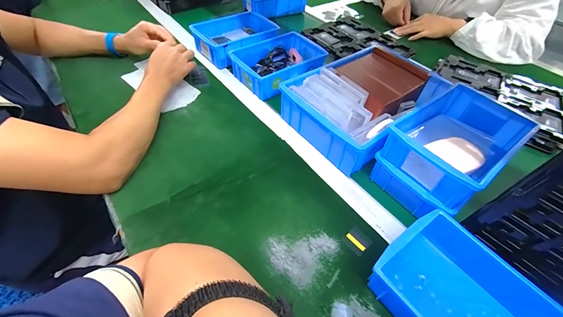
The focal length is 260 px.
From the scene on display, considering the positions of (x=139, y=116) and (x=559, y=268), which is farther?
(x=139, y=116)

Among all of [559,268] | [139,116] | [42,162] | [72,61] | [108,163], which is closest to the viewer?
[559,268]

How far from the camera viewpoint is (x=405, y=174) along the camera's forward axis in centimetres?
37.8

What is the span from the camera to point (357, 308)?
1.035 ft

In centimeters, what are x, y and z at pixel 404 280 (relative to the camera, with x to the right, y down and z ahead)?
(15.8, 15.7, 33.2)

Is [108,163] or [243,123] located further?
[243,123]

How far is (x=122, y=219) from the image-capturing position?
37.3 centimetres

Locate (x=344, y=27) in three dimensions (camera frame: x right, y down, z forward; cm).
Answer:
(20.0, -41.8, 82.1)

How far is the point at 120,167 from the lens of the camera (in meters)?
0.391

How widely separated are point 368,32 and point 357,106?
47.9cm

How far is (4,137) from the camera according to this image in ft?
0.997

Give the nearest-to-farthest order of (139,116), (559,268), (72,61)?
(559,268) → (139,116) → (72,61)

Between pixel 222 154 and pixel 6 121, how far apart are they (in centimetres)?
27.5

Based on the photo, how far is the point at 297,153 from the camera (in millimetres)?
476

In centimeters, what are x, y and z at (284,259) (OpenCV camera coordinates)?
(0.4, 13.6, 35.0)

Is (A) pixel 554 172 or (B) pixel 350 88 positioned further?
(B) pixel 350 88

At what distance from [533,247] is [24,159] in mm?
590

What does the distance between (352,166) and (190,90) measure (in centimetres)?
40.1

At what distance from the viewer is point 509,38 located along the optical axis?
2.339 ft

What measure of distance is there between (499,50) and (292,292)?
0.862 metres

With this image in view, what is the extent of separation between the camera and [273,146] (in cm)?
48.5

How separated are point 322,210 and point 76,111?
52.2 centimetres

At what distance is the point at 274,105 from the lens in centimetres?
59.4
